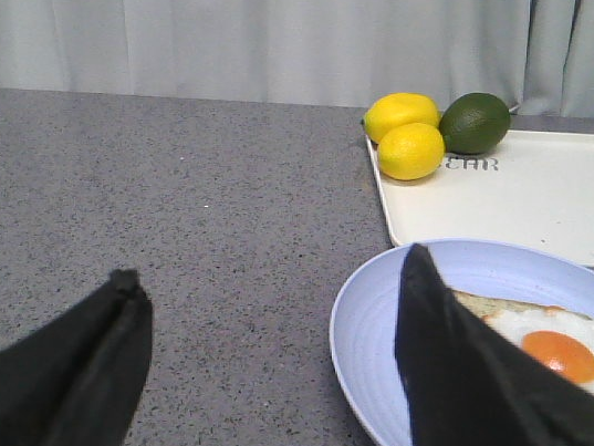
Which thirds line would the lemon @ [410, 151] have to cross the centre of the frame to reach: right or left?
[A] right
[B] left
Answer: B
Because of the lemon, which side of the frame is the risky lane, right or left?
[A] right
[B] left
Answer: A
